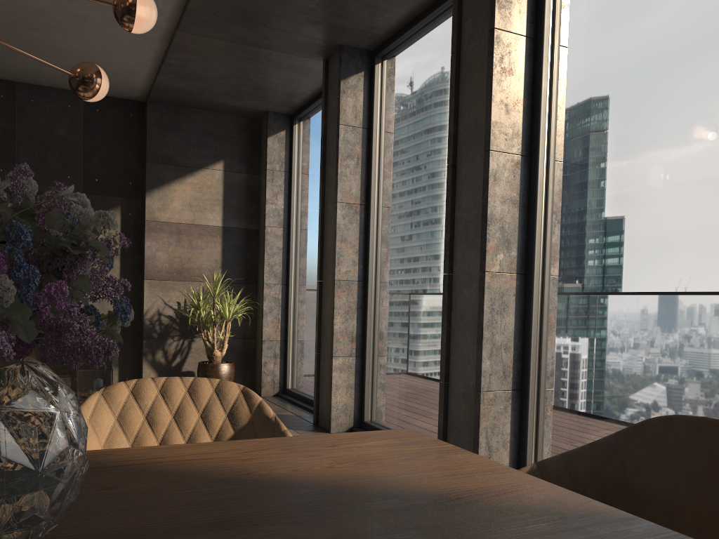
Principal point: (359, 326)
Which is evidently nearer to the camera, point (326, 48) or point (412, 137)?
point (412, 137)

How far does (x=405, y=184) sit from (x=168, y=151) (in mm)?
3113

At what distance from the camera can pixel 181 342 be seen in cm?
654

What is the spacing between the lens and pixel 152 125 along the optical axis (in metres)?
6.31

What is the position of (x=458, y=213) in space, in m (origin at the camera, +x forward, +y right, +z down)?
(3.37, 0.54, -0.62)

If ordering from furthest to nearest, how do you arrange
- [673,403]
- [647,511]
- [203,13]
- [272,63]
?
1. [272,63]
2. [203,13]
3. [673,403]
4. [647,511]

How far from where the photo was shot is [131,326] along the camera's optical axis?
650 centimetres

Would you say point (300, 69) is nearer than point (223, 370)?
Yes

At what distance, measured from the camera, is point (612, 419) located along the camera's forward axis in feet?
8.98

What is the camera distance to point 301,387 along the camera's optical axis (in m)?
6.33

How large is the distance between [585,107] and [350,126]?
2282 mm

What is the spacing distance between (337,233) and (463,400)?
2014 millimetres

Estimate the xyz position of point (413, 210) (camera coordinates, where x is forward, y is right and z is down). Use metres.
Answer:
(4.33, 0.38, -0.81)

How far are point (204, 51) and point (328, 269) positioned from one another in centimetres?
200

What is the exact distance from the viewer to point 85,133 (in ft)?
20.4

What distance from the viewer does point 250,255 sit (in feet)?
22.3

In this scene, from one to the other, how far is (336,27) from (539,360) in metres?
2.87

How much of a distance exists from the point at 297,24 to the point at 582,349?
3122mm

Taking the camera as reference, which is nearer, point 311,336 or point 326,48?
point 326,48

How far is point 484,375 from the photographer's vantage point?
10.2 feet

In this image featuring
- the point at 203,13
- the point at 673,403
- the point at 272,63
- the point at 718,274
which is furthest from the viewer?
the point at 272,63

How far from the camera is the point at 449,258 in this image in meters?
3.39

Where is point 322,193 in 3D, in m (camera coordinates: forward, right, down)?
(5.10, -0.30, -1.09)
